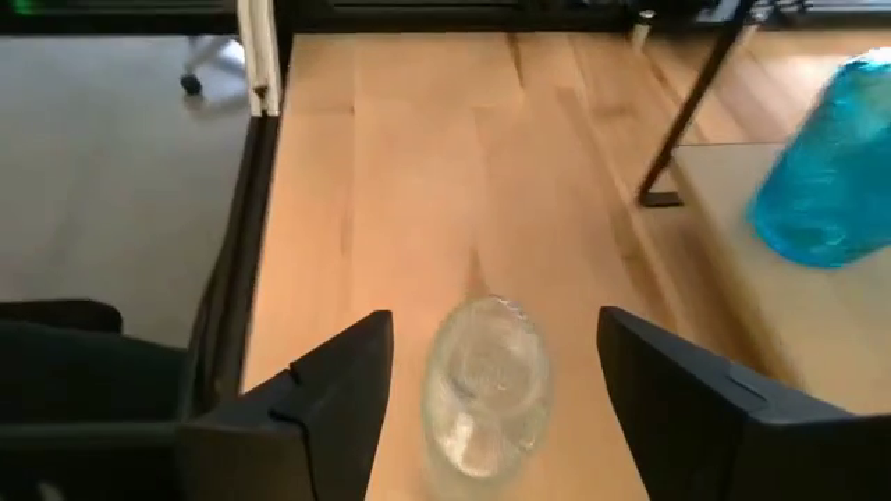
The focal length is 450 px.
The left/right gap between the gripper fingers and the blue vase at 822,202 measures 15.1 centimeters to the right.
In end-effector coordinates, the vertical delta from the gripper's pointing axis to the blue vase at 822,202 is 0.7 centimeters up.
In the pointing direction, the distance still to close between the jaws and the blue vase at 822,202 is 9.6 centimeters.
